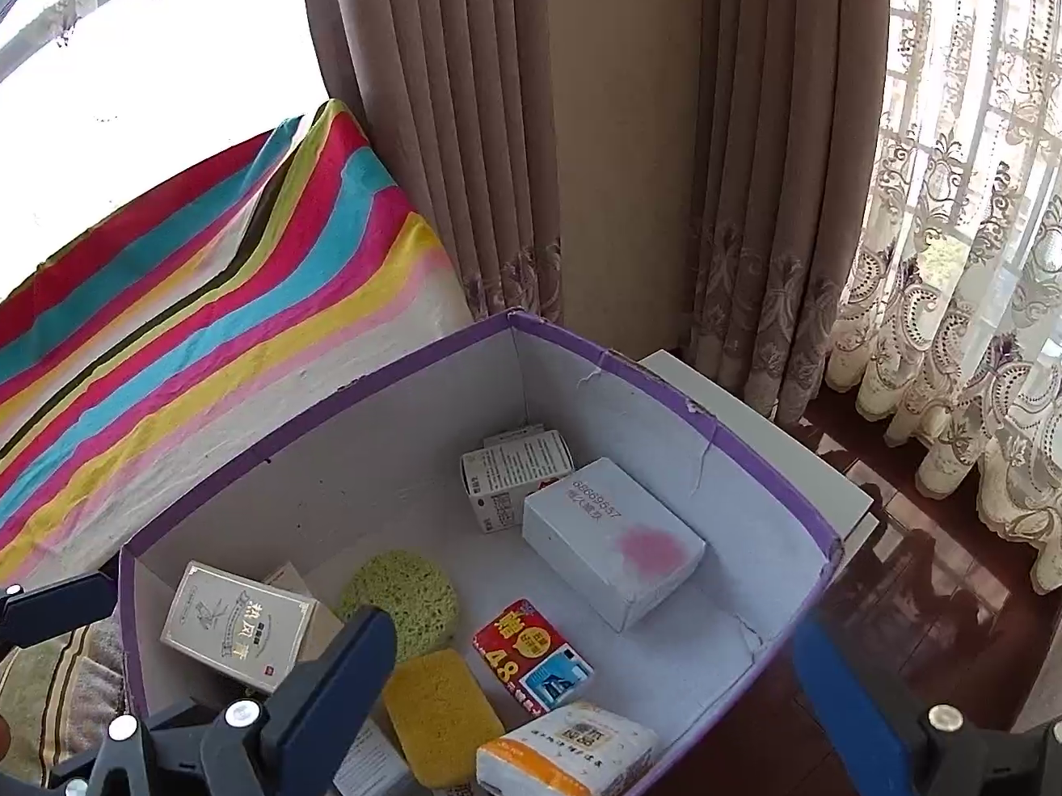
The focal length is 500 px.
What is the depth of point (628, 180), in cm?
73.3
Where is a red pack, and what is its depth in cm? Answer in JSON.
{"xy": [533, 652], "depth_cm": 24.4}
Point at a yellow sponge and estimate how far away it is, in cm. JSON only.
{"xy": [440, 717], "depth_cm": 20.8}
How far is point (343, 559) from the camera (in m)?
0.307
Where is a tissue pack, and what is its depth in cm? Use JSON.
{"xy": [566, 761], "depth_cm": 18.7}
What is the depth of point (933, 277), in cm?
65.0
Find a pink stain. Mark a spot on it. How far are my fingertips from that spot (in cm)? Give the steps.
Where the fingertips would meet: pixel (601, 604), depth: about 12.9 cm
Pink stain: pixel (659, 552), depth: about 27.5 cm
Forward = object depth - fingertip depth = 27.5 - 12.9 = 14.6 cm
Right of the fingertips: about 3.4 cm
Down from the fingertips: about 1.1 cm
Total distance = sqrt(forward^2 + right^2 + down^2) = sqrt(14.6^2 + 3.4^2 + 1.1^2) = 15.0 cm
